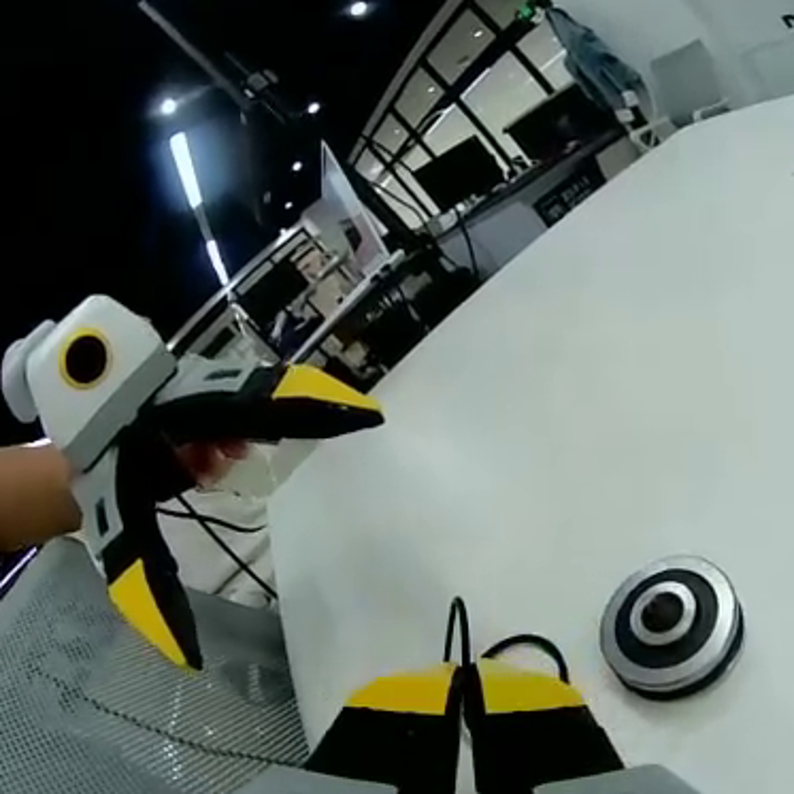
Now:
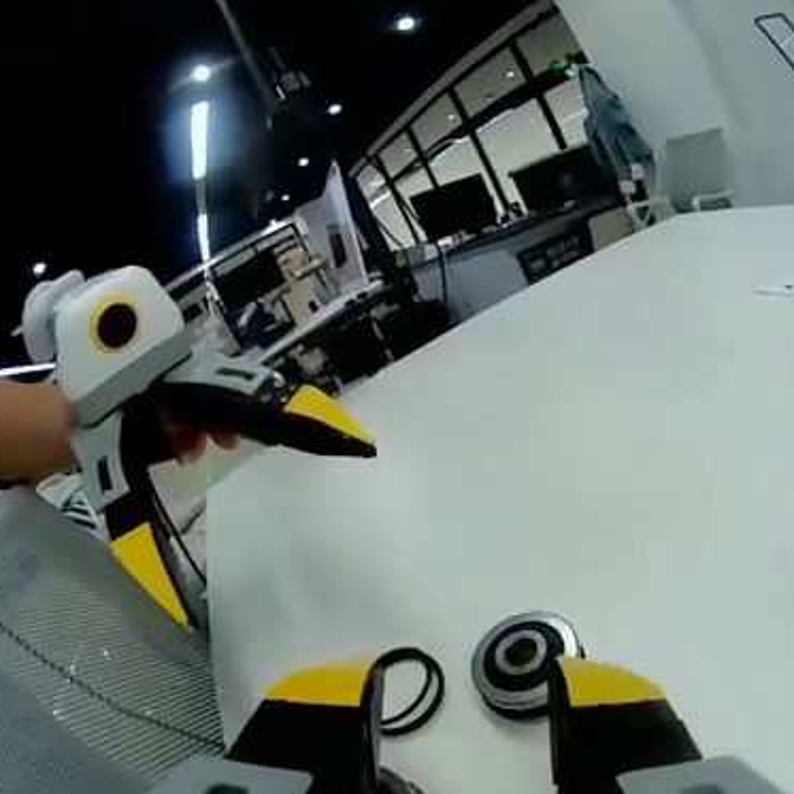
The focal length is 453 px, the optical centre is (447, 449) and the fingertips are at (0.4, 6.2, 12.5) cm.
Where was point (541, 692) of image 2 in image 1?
[697, 665]
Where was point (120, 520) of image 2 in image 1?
[117, 561]
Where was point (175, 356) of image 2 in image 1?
[160, 376]
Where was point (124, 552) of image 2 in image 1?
[121, 594]
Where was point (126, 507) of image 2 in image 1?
[124, 546]
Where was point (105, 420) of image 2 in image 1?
[100, 460]
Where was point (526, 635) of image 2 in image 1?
[666, 589]
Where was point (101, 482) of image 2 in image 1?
[99, 525]
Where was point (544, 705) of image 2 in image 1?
[702, 680]
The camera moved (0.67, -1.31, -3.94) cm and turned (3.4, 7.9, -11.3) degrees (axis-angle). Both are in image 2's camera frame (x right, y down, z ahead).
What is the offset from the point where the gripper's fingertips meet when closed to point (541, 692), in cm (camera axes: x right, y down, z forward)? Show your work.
In image 1: (697, 665)
Lens distortion: too large to triangulate
Depth ≈ 13.7 cm
Right of the camera ≈ 3.2 cm
Down from the camera ≈ 8.4 cm
From the fingertips = (right, down, depth) − fingertips = (3.2, 8.4, 13.7) − (0.4, 6.2, 12.5) = (2.8, 2.2, 1.2) cm
Would the fingertips close on that exact spot? no
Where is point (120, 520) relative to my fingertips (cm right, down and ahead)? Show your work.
In image 1: (117, 561)
Lens distortion: too large to triangulate
Depth ≈ 15.0 cm
Right of the camera ≈ -13.6 cm
Down from the camera ≈ 2.9 cm
From the fingertips = (right, down, depth) − fingertips = (-13.6, 2.9, 15.0) − (0.4, 6.2, 12.5) = (-14.0, -3.3, 2.5) cm
Would the fingertips close on that exact spot? no
